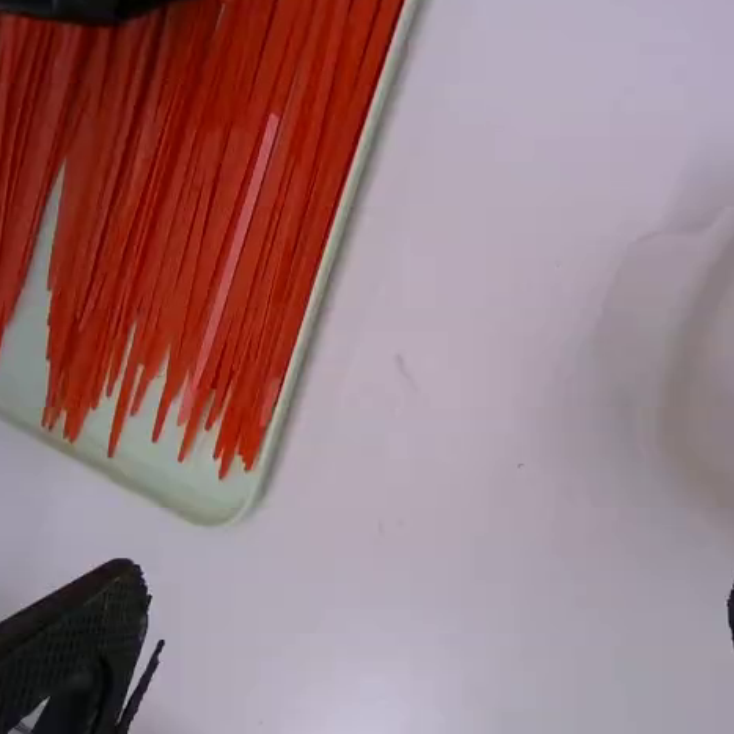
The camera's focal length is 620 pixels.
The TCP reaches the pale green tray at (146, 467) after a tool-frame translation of 6.6 inches left, 5.3 inches down and 8.7 inches forward.
